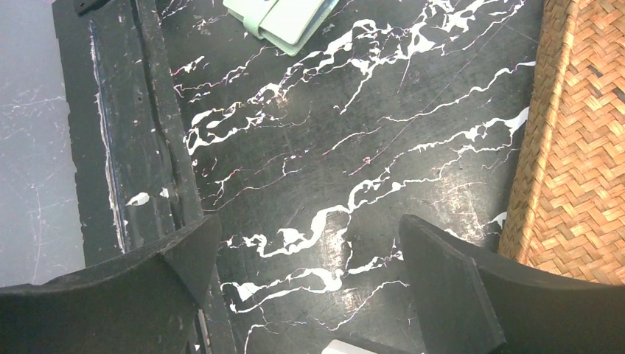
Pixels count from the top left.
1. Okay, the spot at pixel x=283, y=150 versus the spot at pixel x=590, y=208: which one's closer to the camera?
The spot at pixel x=590, y=208
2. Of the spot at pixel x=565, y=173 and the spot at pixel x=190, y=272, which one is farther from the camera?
The spot at pixel x=565, y=173
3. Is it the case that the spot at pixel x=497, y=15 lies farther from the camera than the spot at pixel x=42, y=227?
No
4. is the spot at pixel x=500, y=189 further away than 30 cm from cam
No
